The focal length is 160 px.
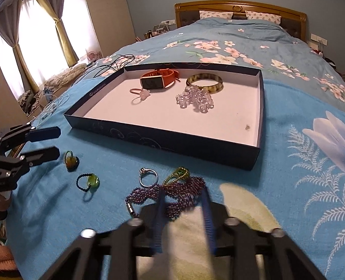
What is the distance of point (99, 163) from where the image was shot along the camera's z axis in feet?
0.565

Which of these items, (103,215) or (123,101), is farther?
(123,101)

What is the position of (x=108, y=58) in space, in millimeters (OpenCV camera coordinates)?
(-494, -627, 1008)

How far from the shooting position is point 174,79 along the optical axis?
274 mm

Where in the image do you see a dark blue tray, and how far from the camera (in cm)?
[156,139], 15.7 cm

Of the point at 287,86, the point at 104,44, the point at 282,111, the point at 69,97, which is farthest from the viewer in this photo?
the point at 104,44

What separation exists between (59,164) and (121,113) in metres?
0.127

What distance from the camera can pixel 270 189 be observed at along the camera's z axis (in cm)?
11.2

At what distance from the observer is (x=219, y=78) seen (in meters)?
0.248

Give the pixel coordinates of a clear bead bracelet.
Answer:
(195,99)

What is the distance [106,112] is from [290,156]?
276mm

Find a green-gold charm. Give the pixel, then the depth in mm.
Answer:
(177, 175), 141 mm

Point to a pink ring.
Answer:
(140, 94)

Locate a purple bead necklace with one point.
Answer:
(174, 195)

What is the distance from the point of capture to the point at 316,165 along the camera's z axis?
113mm

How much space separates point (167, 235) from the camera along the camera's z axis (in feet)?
0.345

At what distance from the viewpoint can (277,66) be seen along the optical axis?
533 mm

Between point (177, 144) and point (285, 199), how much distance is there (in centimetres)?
11.2

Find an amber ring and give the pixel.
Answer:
(71, 160)

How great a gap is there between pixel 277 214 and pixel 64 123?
370mm

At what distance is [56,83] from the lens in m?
1.585

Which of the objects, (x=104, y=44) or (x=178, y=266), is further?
(x=104, y=44)

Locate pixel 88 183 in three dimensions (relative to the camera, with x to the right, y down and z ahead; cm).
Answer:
(-9.2, 4.5, 14.8)
